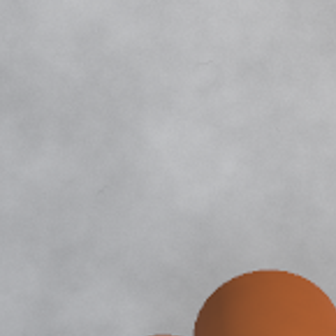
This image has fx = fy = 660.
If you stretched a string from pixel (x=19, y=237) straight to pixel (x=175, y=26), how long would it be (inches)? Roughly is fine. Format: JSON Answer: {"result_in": 5}
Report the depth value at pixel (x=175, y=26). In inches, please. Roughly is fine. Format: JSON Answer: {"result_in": 12}
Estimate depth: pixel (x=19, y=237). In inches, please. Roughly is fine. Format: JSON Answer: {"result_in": 13}
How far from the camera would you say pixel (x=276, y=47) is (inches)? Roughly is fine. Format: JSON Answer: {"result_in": 12}
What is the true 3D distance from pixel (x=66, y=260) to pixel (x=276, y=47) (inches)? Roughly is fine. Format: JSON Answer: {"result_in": 6}
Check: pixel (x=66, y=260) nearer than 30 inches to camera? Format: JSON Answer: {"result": true}
